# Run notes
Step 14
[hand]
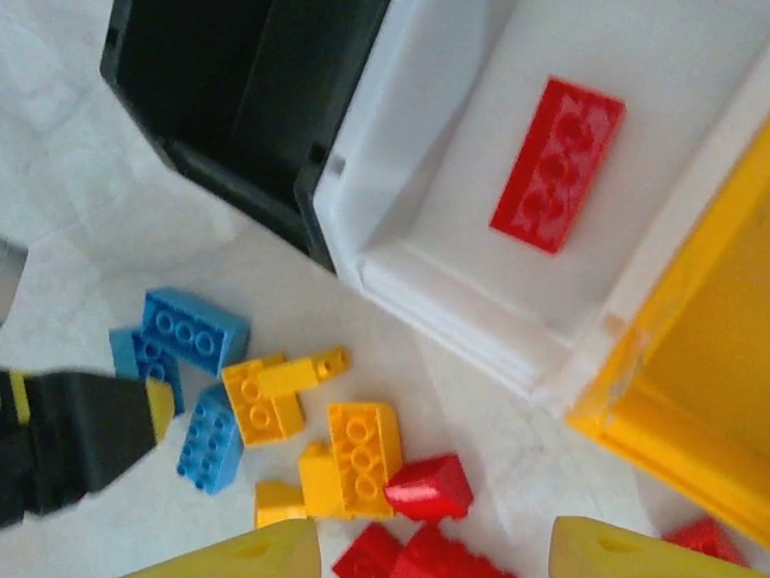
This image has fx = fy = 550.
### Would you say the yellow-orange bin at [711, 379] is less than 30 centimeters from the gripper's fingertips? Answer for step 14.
Yes.

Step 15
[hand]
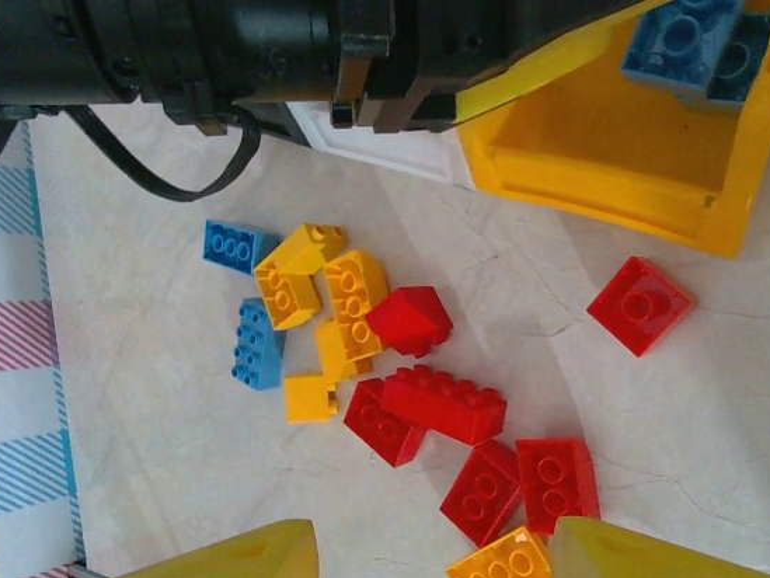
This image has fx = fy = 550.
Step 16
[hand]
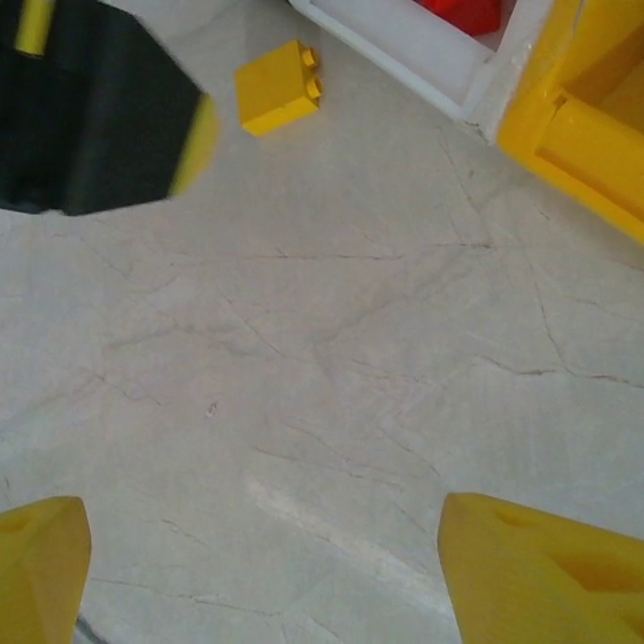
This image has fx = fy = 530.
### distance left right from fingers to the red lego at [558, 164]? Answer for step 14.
Right by 5.3 centimeters.

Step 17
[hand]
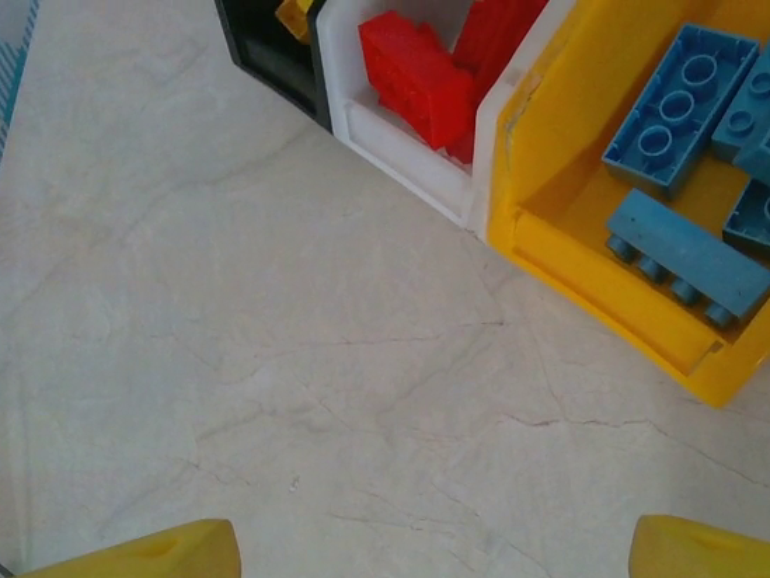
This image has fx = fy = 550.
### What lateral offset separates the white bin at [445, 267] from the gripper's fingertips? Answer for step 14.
Right by 0.8 centimeters.

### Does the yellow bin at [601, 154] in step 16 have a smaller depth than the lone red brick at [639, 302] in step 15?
Yes.

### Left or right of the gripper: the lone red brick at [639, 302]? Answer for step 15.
Right.

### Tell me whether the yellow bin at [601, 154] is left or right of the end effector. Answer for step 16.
Right.

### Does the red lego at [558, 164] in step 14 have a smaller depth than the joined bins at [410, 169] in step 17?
Yes.

